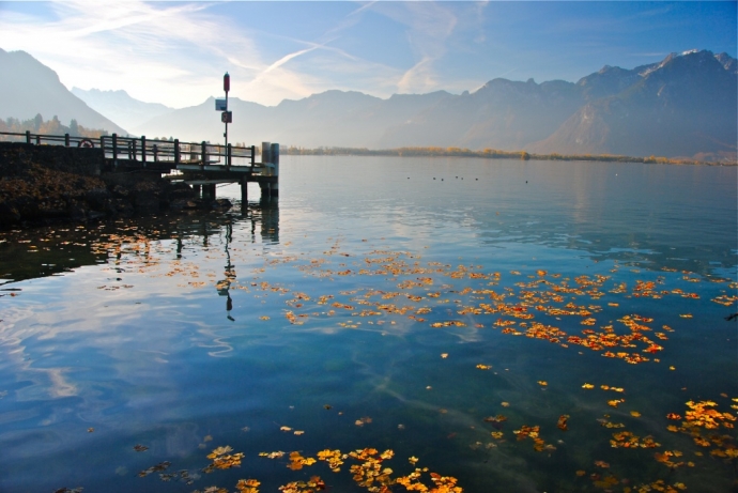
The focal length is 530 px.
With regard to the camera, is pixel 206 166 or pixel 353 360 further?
pixel 206 166

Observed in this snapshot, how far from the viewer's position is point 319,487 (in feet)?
24.0

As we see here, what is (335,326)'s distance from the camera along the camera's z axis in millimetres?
13891

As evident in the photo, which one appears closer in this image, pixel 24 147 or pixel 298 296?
pixel 298 296

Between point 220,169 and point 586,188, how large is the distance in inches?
2103

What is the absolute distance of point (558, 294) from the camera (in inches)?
679

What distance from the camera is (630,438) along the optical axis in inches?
344

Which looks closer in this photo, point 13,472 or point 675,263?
point 13,472

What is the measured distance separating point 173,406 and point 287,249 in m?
15.8

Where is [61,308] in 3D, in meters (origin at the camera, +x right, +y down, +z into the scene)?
(-8.79, 1.77, 15.08)

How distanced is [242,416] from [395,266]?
12.6 metres

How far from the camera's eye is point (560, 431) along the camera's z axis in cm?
894

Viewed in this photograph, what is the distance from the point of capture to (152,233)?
1123 inches

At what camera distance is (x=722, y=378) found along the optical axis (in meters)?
11.2

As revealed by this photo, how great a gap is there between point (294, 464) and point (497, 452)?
3.16m

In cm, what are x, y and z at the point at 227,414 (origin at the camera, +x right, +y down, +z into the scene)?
(-249, 295, 928)

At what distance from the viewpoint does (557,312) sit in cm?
1527

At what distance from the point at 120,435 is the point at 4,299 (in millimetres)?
9926

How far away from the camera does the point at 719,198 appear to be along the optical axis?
61719mm

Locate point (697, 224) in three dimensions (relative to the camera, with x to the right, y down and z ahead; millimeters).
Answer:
(23452, -1602, 37625)

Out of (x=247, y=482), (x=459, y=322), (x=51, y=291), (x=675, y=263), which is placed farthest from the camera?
(x=675, y=263)

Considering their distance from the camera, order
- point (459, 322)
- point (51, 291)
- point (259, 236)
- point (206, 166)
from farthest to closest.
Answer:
1. point (206, 166)
2. point (259, 236)
3. point (51, 291)
4. point (459, 322)

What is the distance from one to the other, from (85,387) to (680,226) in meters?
37.6
